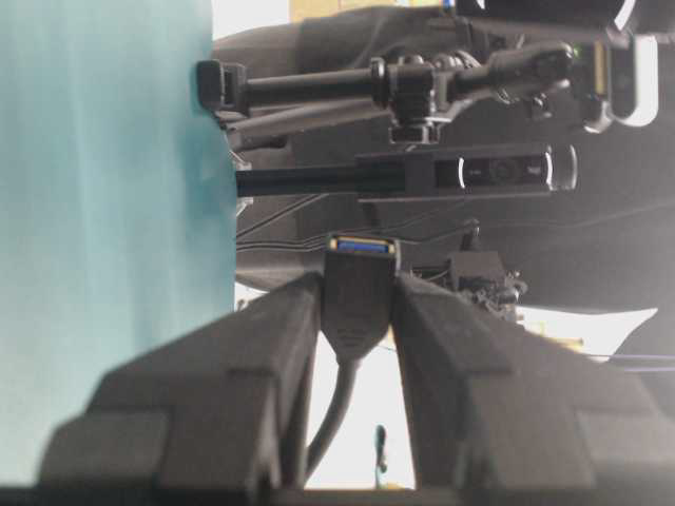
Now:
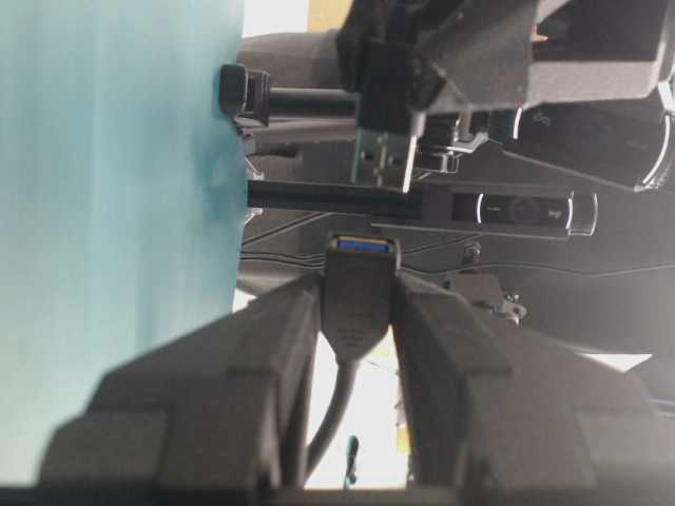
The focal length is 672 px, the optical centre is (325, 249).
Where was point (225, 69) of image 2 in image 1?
[200, 65]
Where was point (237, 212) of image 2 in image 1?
[228, 204]
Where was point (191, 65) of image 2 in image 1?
[166, 64]
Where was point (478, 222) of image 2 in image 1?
[461, 187]
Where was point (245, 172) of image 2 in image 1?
[231, 164]
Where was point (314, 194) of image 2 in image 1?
[301, 180]
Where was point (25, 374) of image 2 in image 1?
[31, 376]
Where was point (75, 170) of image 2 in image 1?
[60, 174]
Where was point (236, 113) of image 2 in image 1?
[217, 107]
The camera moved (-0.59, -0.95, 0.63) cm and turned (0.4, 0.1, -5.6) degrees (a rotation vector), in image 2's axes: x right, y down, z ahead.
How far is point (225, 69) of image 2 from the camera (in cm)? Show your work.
Match in image 1: (200, 65)
Lens distortion: small
With the camera's turn undone = (200, 65) rotated by (-0.4, -0.1, 5.6) degrees = (217, 59)
Disparity in y = 59 − 69 = -10 px
Pixels from centre = 59 − 249 = -190 px
Depth = (focal length × move down − pixels from centre × move ahead) / disparity = (672 × (-0.95) − (-190) × 0.63) / (-10) = (-638.4 − (-119.7)) / (-10) = -518.7 / (-10) = 51.9 cm
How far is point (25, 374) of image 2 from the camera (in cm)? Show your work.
Match in image 1: (31, 376)
Lens distortion: small
With the camera's turn undone = (31, 376) rotated by (-0.4, -0.1, 5.6) degrees = (18, 352)
Disparity in y = 352 − 374 = -22 px
Pixels from centre = 352 − 249 = 103 px
Depth = (focal length × move down − pixels from centre × move ahead) / disparity = (672 × (-0.95) − 103 × 0.63) / (-22) = (-638.4 − 64.89) / (-22) = -703.29 / (-22) = 32.0 cm
